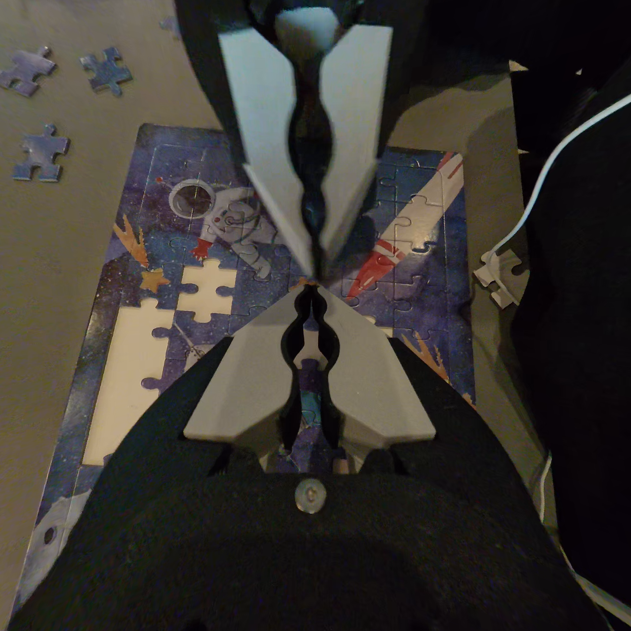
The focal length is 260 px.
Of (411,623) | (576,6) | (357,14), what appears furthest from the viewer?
(576,6)

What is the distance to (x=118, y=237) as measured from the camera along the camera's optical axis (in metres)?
0.158

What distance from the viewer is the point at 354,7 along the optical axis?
9.4 cm

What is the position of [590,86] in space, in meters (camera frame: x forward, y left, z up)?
(0.194, -0.202, 0.168)

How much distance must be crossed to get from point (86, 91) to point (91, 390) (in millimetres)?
199

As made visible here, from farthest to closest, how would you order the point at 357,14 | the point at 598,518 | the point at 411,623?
the point at 598,518 → the point at 357,14 → the point at 411,623

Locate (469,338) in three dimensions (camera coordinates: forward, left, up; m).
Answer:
(0.153, -0.089, -0.013)

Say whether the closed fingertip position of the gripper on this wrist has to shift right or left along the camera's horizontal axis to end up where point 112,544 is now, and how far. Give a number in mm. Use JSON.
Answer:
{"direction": "left", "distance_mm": 34}

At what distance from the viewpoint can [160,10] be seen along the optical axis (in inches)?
7.78

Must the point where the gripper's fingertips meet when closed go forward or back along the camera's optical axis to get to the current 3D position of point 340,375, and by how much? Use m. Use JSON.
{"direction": "back", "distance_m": 0.072}

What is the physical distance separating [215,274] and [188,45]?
0.096 m

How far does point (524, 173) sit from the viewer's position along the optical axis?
0.185 metres

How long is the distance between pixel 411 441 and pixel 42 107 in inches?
11.30

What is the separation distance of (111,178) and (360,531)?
220 millimetres

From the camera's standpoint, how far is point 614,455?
115 mm

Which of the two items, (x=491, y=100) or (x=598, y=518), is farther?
(x=491, y=100)

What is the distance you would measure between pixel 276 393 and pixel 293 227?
83 mm

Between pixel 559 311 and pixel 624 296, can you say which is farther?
pixel 559 311

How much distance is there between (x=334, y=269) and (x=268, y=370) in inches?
3.62

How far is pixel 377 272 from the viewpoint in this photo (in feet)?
0.524

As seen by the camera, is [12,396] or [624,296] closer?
[624,296]

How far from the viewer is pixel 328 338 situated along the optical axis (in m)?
0.106

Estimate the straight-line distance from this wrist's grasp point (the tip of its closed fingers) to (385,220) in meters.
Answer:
0.065

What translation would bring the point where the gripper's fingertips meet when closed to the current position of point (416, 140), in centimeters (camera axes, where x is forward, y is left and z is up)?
(2.9, -6.9, 10.6)

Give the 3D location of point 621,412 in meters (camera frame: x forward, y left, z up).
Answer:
(0.112, -0.129, -0.041)

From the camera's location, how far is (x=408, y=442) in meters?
0.064

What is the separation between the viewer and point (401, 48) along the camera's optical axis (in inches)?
3.80
